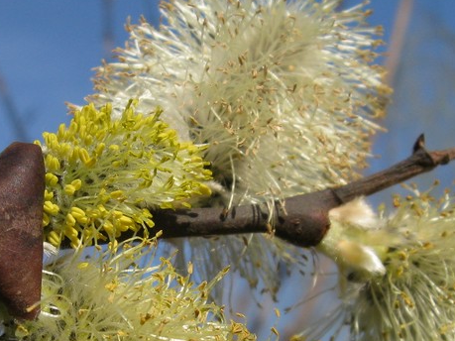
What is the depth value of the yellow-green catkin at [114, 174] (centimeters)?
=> 9.4
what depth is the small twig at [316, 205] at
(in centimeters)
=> 10.2
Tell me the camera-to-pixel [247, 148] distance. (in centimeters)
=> 10.5
